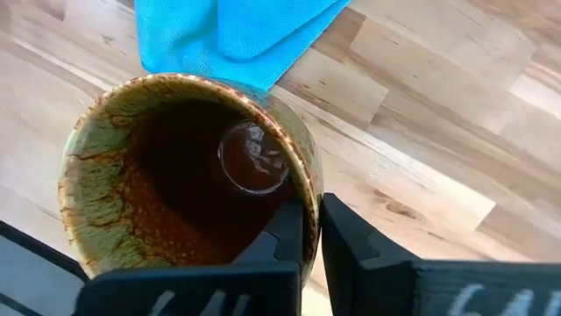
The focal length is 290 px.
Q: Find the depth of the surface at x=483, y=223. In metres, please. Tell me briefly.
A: Along the camera's viewing axis, the surface at x=483, y=223 is 0.287m out.
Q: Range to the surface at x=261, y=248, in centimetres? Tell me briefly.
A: In this image, the depth of the surface at x=261, y=248 is roughly 6.5cm.
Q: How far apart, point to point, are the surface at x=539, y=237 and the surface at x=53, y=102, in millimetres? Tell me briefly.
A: Going straight from the surface at x=539, y=237 to the surface at x=53, y=102 covers 543mm.
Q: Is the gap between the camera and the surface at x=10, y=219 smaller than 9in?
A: No.
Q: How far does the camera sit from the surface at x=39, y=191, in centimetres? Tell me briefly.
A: The estimated depth of the surface at x=39, y=191 from the camera is 35.4cm.
